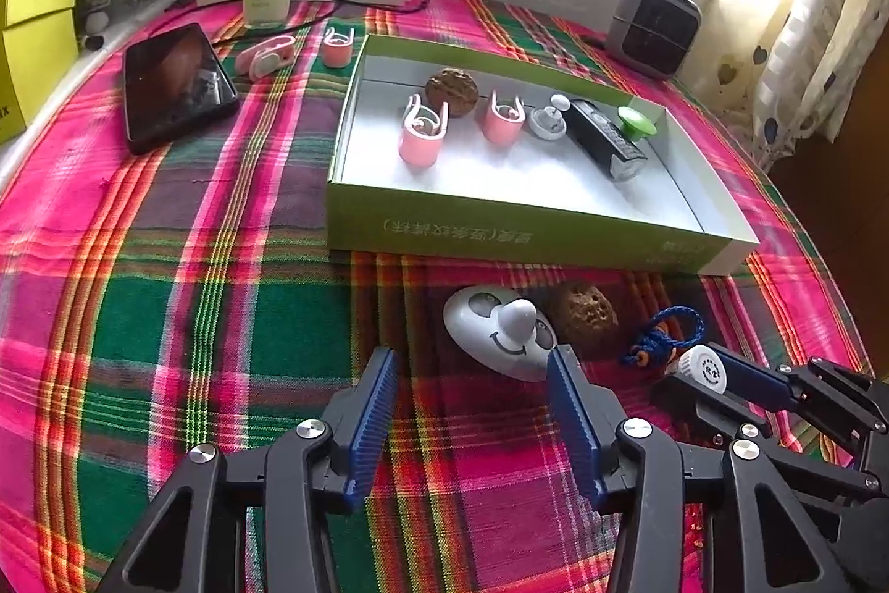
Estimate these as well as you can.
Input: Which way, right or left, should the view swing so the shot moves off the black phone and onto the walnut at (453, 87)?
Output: right
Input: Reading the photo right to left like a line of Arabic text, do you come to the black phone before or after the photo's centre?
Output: after
